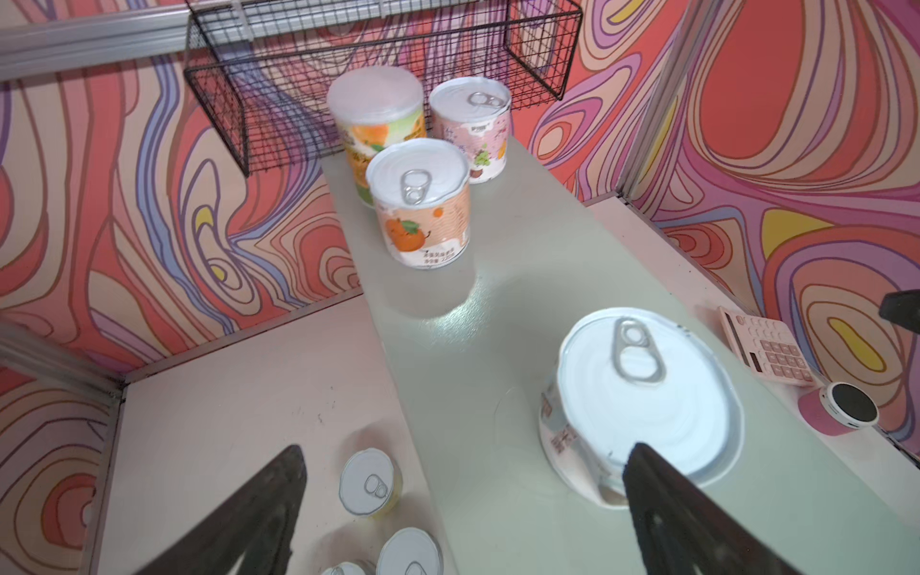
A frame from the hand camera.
the plain-lidded can at (640, 384) L/R of the gripper	right
the plain-lidded can at (640, 384) approach-axis distance ahead of gripper	0.046 metres
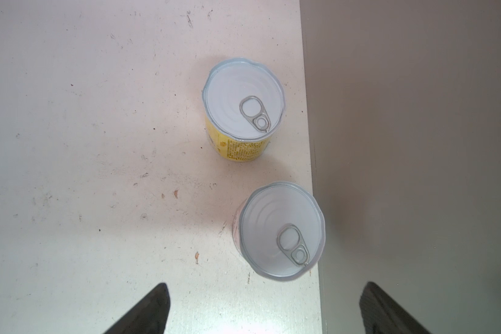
the yellow can at (242, 96) L/R of the gripper	left
the yellow can at (242, 96) approach-axis distance ahead of gripper	0.132 metres
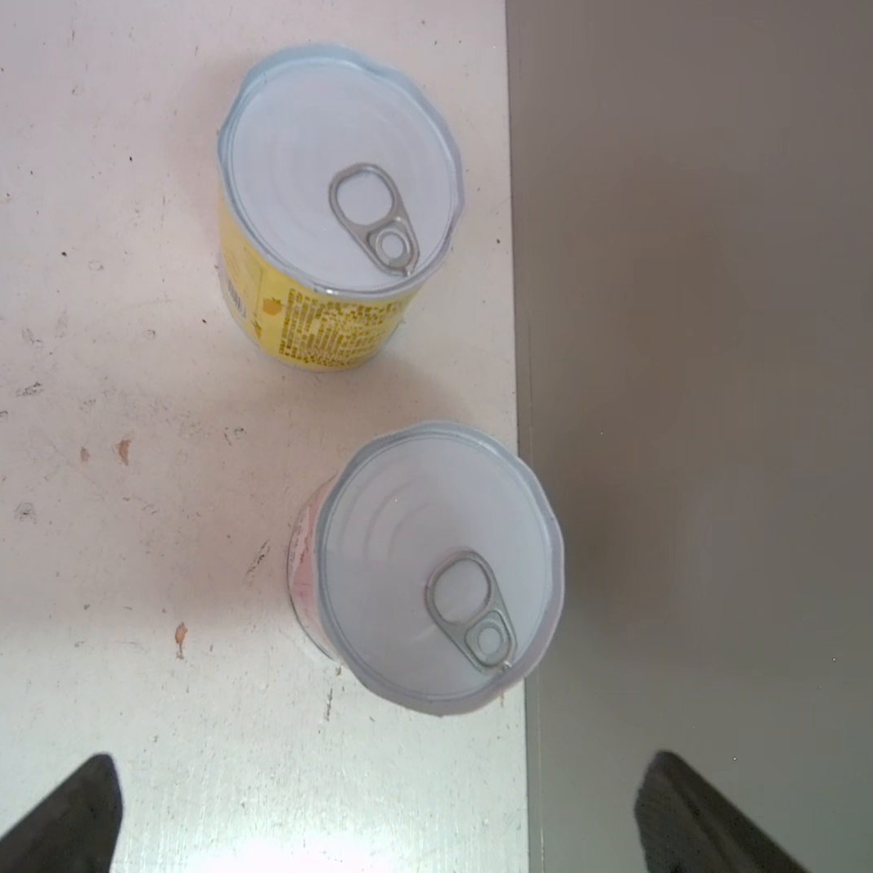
the pink-labelled can at (429, 536) L/R of the gripper	right
the yellow can at (341, 174) approach-axis distance ahead of gripper	0.119 metres
